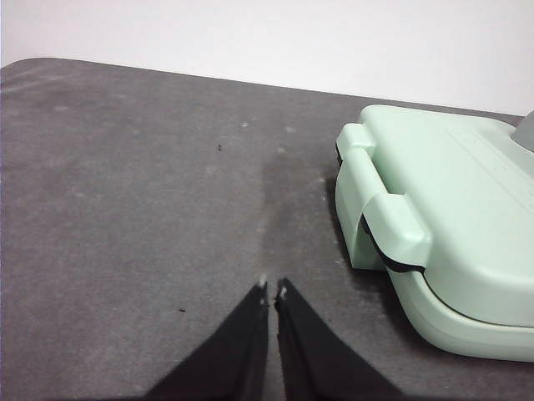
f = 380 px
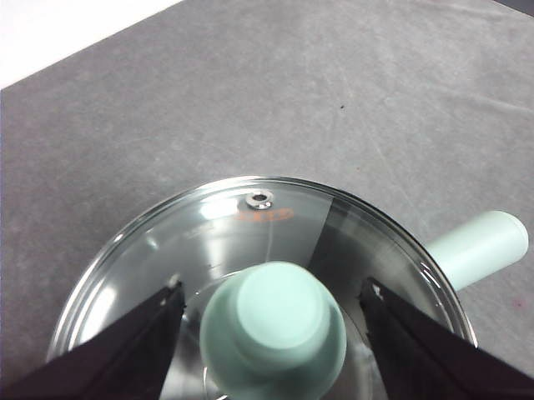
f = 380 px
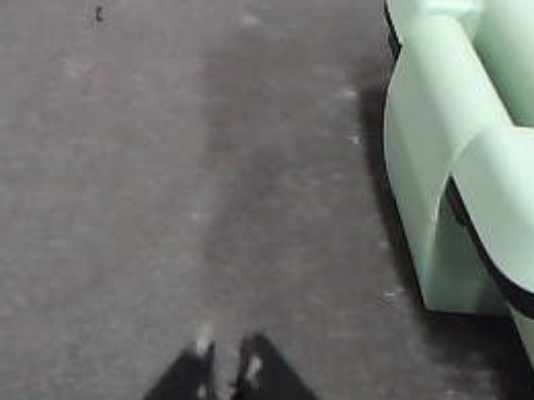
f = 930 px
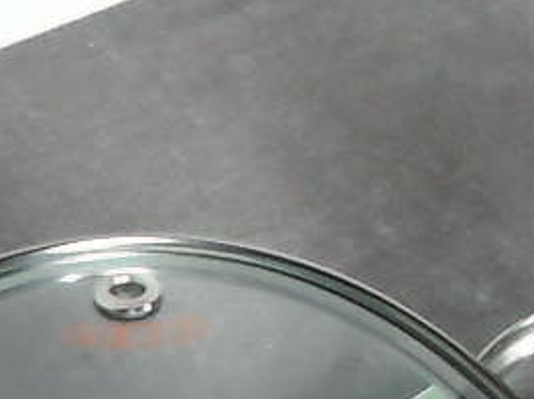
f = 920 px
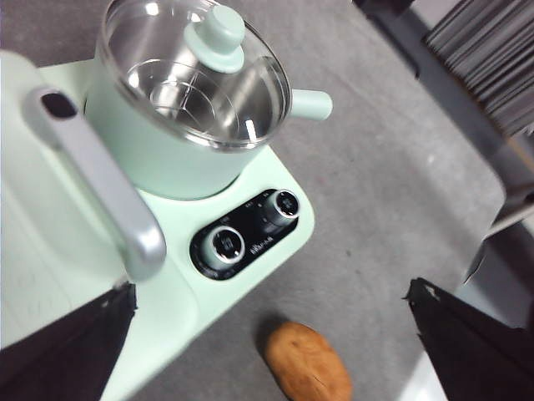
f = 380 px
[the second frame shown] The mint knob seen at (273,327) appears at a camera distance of 11 cm.
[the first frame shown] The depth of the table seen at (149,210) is 34 cm.
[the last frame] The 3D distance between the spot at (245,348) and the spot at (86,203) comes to 20 cm.
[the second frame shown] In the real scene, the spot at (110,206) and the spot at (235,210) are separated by 20 cm, point to point.
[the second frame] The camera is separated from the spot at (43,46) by 42 cm.
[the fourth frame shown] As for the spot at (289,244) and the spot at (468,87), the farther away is the spot at (468,87).
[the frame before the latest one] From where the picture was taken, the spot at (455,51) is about 61 cm away.
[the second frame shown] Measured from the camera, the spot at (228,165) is 38 cm away.
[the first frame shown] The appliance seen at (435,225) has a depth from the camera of 23 cm.
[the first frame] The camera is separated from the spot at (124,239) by 30 cm.
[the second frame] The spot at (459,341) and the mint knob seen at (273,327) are 5 cm apart.
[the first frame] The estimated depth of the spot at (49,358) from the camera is 21 cm.
